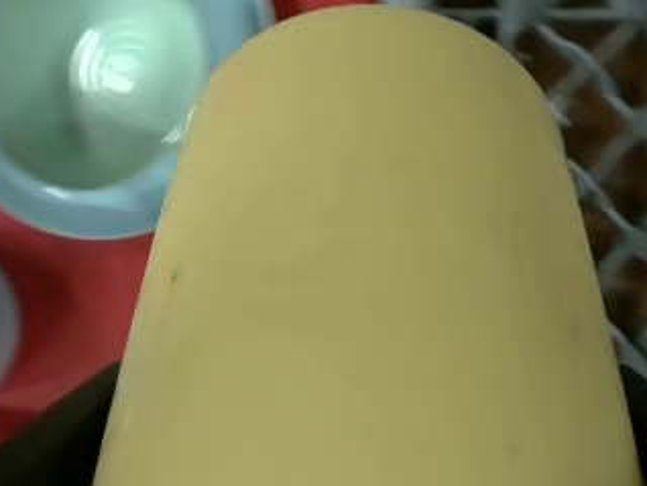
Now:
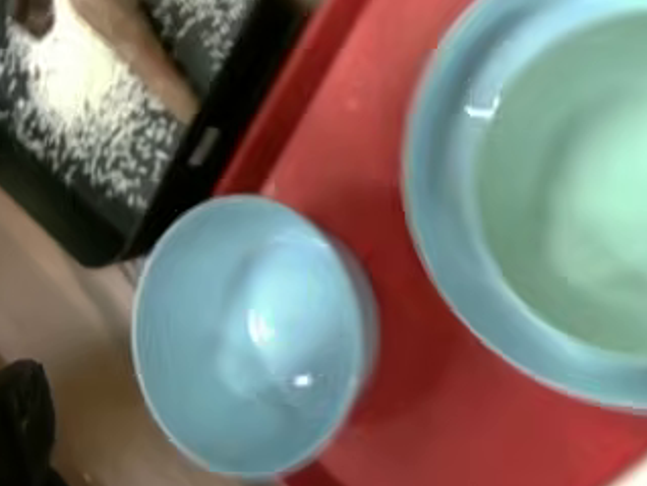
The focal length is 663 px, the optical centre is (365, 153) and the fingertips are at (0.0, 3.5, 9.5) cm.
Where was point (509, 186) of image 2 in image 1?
[30, 117]
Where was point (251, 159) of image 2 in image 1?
out of view
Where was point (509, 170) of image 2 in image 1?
[24, 105]
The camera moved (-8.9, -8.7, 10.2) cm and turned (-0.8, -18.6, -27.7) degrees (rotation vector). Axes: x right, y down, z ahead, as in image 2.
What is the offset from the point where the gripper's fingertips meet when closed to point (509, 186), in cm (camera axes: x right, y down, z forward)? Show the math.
Match in image 1: (30, 117)
Lens distortion: small
Without the rotation = (30, 117) rotated by (0.8, 18.6, 27.7) degrees = (312, 22)
Parallax in x = 312 − 509 = -197 px
Pixels from centre = 312 − 365 = -53 px
Depth = (focal length × move right − pixels from centre × move ahead) / parallax = (663 × (-8.9) − (-53) × 10.2) / (-197) = (-5900.7 − (-540.6)) / (-197) = -5360.1 / (-197) = 27.2 cm
Right of the camera = (x − centre x) × depth / focal length = (509 − 365) × 27.2 / 663 = 5.9 cm
Down from the camera = (y − centre y) × depth / focal length = (186 − 153) × 27.2 / 663 = 1.4 cm
Offset = (right, down, depth) − fingertips = (5.9, 1.4, 27.2) − (0.0, 3.5, 9.5) = (5.9, -2.1, 17.7) cm
If I closed now, would that point be between the fingertips? no
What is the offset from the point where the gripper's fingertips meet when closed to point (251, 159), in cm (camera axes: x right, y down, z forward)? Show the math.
Match in image 1: out of view, so can't triangulate
Depth ≈ 33.7 cm
Right of the camera = (x − centre x) × depth / focal length = (251 − 365) × 33.7 / 663 = -5.8 cm
Down from the camera = (y − centre y) × depth / focal length = (159 − 153) × 33.7 / 663 = 0.3 cm
Offset = (right, down, depth) − fingertips = (-5.8, 0.3, 33.7) − (0.0, 3.5, 9.5) = (-5.8, -3.2, 24.2) cm
If I closed now, would that point be between the fingertips? no
